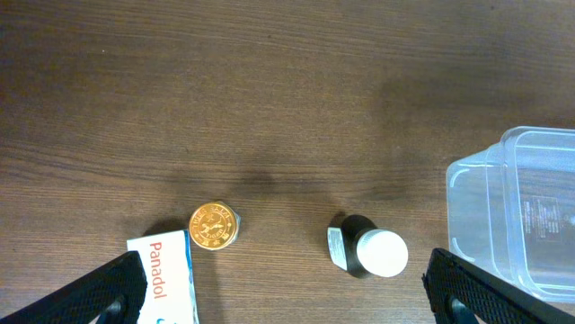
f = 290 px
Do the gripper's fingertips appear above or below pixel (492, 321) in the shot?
Above.
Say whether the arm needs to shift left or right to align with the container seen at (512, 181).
Right.
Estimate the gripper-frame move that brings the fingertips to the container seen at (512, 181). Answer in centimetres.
17.4 centimeters right / 3.9 centimeters down / 12.4 centimeters forward.
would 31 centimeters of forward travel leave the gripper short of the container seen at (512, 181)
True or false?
False.
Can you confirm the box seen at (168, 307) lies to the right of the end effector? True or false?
False.
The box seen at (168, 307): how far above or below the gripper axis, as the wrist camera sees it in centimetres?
14.8 centimeters down.
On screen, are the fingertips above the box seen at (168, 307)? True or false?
True.
